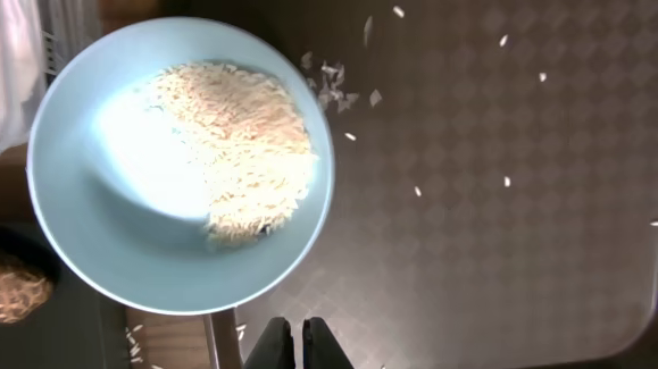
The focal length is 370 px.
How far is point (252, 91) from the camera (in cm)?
17.1
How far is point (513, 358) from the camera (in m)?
0.239
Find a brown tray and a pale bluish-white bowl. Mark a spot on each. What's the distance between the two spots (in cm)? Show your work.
Brown tray: at (477, 283), depth ≈ 22.8 cm
Pale bluish-white bowl: at (136, 251), depth ≈ 17.4 cm
Offset across the image ≈ 19.0 cm
Depth offset = 22.8 - 17.4 = 5.4 cm
Distance = √(offset across the image² + depth offset²) = √(19.0² + 5.4²) = 19.8 cm
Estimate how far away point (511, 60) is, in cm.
20.5
